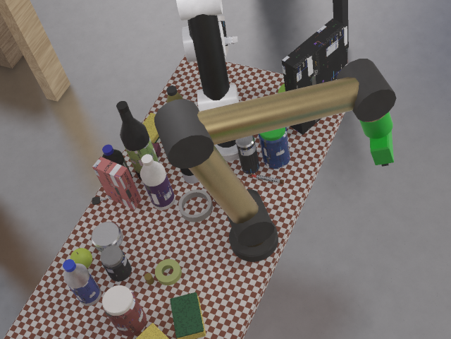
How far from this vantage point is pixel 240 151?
191.2cm

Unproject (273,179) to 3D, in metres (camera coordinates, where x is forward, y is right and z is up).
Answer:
(1.958, 0.138, -0.027)

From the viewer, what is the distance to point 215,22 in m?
1.781

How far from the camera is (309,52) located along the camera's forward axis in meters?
1.855

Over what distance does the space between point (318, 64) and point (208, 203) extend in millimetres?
492

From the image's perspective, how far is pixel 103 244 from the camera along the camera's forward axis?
6.198 ft

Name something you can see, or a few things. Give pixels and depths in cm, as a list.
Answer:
- bottle (134, 138): 188.3 cm

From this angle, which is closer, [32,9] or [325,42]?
[325,42]

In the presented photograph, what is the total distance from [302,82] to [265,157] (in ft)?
0.792

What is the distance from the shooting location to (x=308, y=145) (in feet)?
6.640

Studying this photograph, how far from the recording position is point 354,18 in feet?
11.016

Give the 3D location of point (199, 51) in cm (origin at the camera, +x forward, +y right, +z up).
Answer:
(181.3, -7.0, 31.2)

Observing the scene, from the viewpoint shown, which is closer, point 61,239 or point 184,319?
point 184,319

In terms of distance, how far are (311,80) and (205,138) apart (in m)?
0.617

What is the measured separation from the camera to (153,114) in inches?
85.08

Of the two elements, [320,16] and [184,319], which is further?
[320,16]

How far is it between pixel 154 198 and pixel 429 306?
1.133m

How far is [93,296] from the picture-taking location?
1801 millimetres
